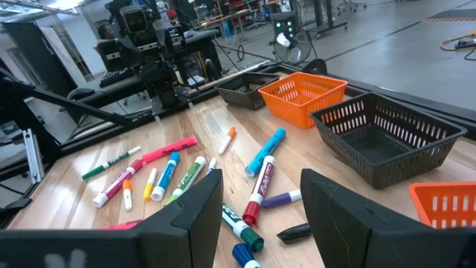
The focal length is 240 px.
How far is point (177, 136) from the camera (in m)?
0.57
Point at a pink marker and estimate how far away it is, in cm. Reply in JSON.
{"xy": [114, 187], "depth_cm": 43.7}
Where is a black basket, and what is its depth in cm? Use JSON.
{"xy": [387, 138], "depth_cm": 35.5}
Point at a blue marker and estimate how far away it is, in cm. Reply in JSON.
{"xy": [253, 167], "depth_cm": 37.1}
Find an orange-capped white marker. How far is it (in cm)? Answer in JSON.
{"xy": [232, 131], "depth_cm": 50.0}
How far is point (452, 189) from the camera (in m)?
0.19
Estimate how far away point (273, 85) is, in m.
0.54
